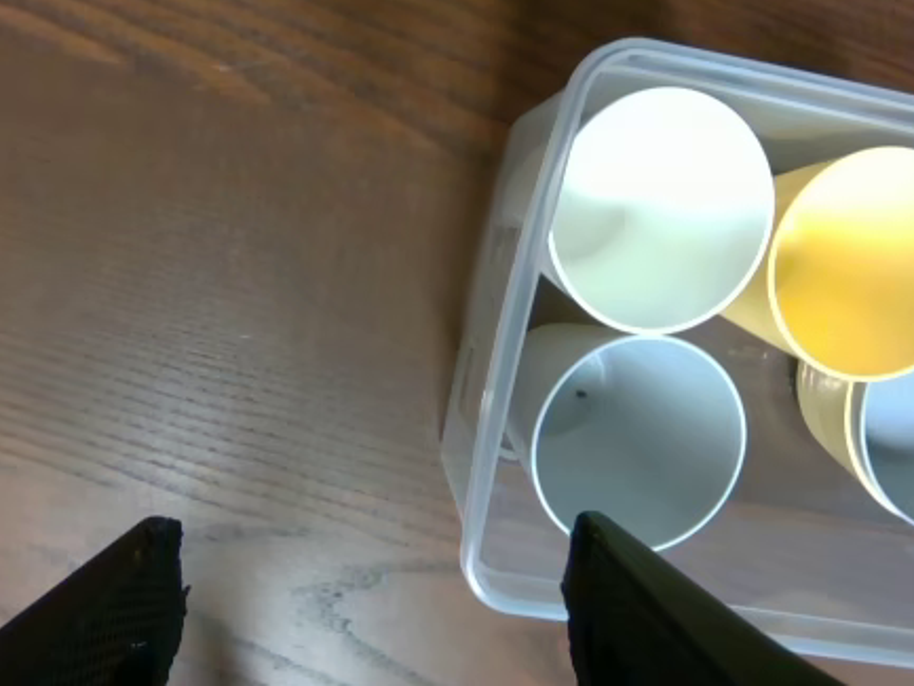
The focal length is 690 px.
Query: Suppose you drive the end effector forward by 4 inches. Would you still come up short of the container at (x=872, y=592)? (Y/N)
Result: Y
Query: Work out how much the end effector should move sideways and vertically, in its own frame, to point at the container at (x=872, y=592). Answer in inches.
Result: The gripper should go 10.5 inches right and 8.5 inches down.
